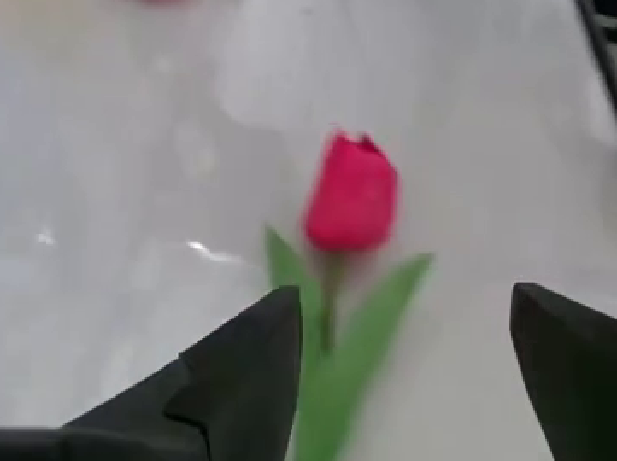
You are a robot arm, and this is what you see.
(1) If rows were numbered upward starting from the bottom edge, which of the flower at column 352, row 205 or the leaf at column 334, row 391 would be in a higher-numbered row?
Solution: the flower
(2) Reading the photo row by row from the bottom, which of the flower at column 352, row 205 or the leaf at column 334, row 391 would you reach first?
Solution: the leaf
